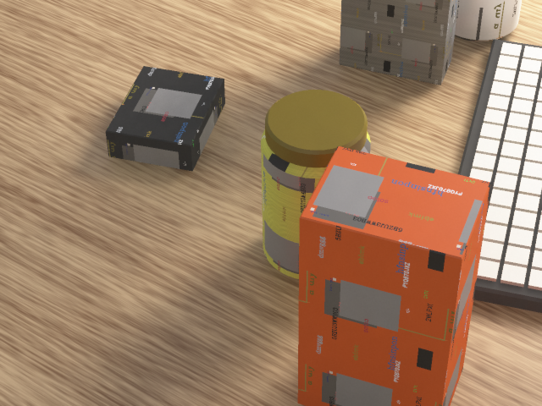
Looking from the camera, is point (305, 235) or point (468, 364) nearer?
point (305, 235)

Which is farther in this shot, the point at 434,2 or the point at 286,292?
the point at 434,2

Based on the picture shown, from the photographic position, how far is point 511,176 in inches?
36.18

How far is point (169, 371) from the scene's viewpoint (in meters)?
0.805

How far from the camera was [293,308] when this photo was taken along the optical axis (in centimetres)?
84.5

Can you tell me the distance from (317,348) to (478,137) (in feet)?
0.961

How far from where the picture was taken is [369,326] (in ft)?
2.326

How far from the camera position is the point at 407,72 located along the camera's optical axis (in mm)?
1033

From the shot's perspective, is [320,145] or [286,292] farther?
[286,292]

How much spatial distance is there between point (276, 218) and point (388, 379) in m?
0.152

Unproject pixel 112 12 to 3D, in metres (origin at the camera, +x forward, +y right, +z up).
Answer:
(1.116, -0.146, 0.176)

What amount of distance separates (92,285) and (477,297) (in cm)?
27.1

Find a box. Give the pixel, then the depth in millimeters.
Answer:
(386, 282), 679 millimeters

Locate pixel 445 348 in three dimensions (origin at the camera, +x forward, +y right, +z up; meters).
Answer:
(0.697, 0.100, -0.084)

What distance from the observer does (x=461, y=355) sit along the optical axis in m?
0.775

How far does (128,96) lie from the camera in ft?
3.213

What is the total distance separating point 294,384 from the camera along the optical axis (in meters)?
0.796

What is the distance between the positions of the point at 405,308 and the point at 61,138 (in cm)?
40.1
